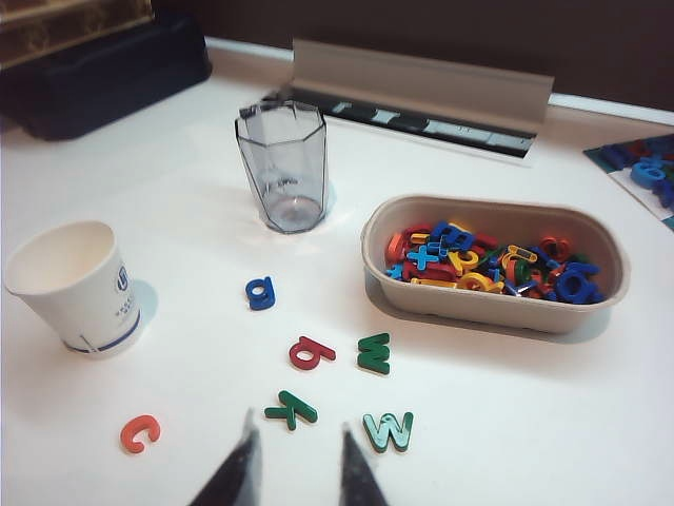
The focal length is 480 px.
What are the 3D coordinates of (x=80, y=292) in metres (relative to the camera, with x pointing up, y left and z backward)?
(-0.027, 0.170, -0.313)

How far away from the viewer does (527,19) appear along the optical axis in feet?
1.848

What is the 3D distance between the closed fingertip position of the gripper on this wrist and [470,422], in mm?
244

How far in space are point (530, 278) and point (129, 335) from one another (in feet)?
1.010

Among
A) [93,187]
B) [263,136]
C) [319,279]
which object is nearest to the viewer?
[319,279]

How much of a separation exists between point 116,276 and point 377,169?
303mm

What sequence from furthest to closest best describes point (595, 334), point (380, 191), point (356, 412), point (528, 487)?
point (380, 191) > point (595, 334) > point (356, 412) > point (528, 487)

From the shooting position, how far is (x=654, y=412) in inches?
12.08

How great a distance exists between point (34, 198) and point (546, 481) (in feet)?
1.840

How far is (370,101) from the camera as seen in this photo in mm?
668

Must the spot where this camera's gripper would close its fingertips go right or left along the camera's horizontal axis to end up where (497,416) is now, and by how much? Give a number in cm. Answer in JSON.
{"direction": "right", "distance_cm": 10.9}

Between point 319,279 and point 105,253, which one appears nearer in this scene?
point 105,253

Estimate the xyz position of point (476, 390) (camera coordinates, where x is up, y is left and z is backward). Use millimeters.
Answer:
(-94, -91, -326)

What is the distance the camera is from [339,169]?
54.2 centimetres

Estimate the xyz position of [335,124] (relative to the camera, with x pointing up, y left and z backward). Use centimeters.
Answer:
(16.4, 1.0, -62.0)

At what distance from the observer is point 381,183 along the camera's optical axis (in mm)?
516

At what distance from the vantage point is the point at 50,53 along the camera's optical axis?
2.042 ft

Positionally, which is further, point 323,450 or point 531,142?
point 531,142

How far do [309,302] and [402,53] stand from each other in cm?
43.3

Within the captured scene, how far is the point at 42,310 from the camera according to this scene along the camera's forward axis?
31.7 centimetres

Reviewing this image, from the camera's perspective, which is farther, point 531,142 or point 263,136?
point 531,142

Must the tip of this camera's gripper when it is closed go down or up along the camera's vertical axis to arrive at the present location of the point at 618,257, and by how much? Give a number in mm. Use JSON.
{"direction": "up", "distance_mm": 33}

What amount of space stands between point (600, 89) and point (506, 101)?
4.24 inches

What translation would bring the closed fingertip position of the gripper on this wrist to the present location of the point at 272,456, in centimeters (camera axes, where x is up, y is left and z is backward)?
(-9.1, 3.6, -20.5)

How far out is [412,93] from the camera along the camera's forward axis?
649 millimetres

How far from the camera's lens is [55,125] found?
61.4 cm

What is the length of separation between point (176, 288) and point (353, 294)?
0.154 meters
